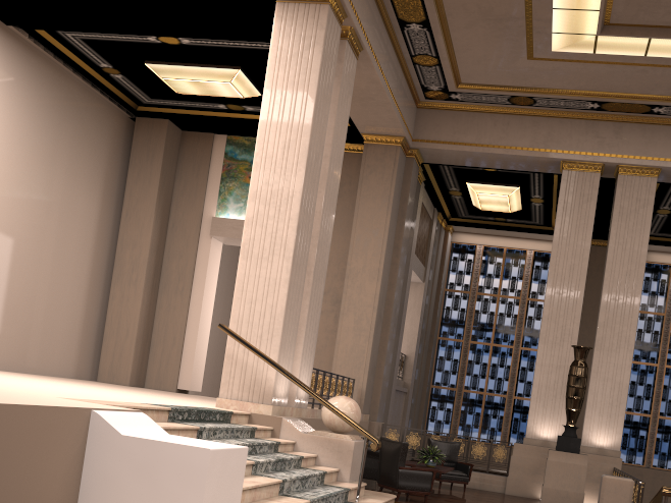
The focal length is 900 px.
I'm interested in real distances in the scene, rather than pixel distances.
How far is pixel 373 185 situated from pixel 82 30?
580 cm

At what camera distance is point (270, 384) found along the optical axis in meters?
11.1

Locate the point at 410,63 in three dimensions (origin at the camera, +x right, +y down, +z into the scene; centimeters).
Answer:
(130, -321, 1616)

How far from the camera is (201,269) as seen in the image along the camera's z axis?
731 inches

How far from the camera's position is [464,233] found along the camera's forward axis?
2489 cm

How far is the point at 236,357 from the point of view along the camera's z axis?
36.9ft

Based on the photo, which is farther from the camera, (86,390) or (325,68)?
(325,68)

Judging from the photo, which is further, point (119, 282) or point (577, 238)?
point (119, 282)

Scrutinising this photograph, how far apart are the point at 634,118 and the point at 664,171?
3.69 ft

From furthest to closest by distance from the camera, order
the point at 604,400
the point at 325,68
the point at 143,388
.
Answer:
the point at 143,388
the point at 604,400
the point at 325,68

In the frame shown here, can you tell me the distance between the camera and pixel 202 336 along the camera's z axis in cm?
1859

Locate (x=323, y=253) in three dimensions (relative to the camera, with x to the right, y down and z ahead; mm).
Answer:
(-164, 30, 12741)

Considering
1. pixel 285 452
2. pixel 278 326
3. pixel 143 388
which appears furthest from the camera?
pixel 143 388

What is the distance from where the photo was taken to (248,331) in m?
11.3

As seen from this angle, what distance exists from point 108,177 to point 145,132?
1.20m

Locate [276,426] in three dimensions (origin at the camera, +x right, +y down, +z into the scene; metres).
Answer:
(-0.73, 2.15, 10.92)

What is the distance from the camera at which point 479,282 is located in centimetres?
2458

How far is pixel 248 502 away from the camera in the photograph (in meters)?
7.43

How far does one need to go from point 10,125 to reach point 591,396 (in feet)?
36.3

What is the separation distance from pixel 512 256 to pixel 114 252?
1101 centimetres

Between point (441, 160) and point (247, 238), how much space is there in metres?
7.85

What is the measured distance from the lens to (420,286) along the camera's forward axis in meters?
22.3

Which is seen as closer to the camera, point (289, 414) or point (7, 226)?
point (289, 414)
